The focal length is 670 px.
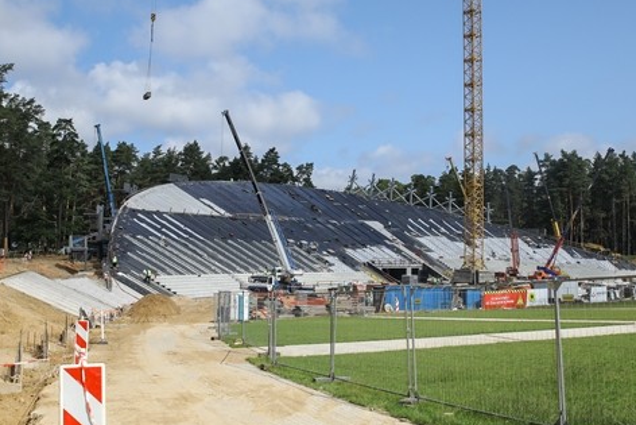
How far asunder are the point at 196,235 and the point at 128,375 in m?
49.3

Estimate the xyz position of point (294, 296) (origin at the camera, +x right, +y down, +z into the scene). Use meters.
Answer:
(-1.62, 5.73, 46.39)

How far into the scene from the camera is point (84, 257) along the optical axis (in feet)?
225

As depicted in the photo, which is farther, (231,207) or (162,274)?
(231,207)

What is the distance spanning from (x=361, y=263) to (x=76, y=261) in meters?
29.7

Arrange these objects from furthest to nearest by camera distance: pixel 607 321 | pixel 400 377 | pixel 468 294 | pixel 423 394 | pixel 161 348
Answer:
pixel 468 294 → pixel 161 348 → pixel 400 377 → pixel 423 394 → pixel 607 321

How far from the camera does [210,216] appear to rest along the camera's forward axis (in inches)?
2860

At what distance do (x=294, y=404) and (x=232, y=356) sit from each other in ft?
32.9

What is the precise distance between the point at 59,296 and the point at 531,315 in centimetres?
2816

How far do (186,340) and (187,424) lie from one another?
18.9m

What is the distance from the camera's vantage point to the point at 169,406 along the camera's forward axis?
1259 cm

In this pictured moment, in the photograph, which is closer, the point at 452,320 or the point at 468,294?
the point at 452,320

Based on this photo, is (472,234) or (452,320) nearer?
(452,320)

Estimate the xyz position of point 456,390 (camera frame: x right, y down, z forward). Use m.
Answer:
(2.56, 3.29, 12.56)

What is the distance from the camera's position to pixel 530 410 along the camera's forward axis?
9.98 m

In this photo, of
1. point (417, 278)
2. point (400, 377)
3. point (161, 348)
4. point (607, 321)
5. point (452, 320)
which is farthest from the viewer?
point (417, 278)

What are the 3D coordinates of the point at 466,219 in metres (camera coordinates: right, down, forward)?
(17.48, 0.80, 79.34)

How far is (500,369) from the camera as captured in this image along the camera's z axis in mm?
14368

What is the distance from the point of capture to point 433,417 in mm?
10301

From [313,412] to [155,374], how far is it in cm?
759

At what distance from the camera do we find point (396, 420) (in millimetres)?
10496

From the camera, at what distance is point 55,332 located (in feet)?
101

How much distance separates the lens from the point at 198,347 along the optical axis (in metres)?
26.1
